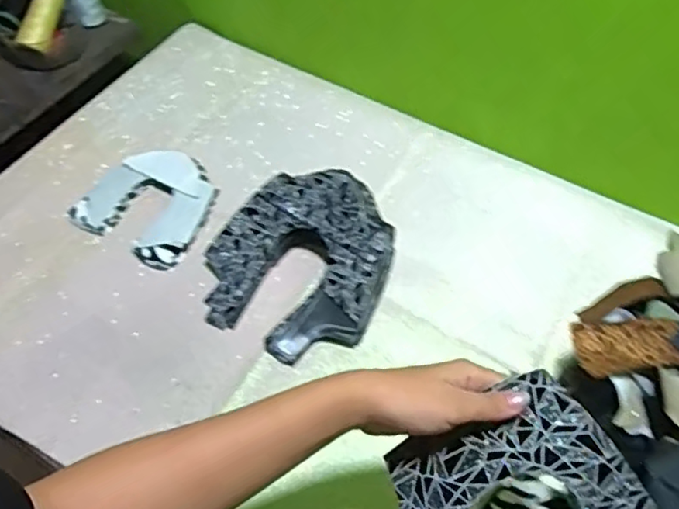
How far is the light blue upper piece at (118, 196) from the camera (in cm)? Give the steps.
Endpoints: (102, 175), (198, 231)
Actual size: about 13.7 cm
Size in pixels = sqrt((198 - 102)^2 + (231 - 175)^2) = 111 px
Focal length: about 610 px
Distance = focal length * actual size / size in pixels = 610 * 13.7 / 111 = 75.3 cm
